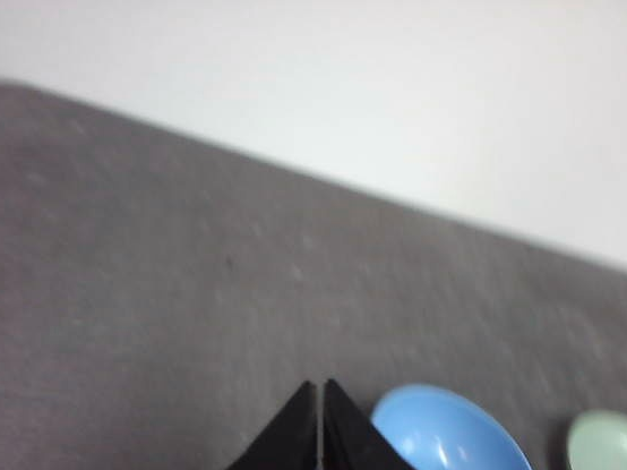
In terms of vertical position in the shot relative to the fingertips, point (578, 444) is further down.
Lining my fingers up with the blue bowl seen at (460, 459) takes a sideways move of 11.1 cm to the right.
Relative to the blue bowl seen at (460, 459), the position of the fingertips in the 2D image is higher.
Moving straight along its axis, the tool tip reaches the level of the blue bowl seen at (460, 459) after 23.3 cm.
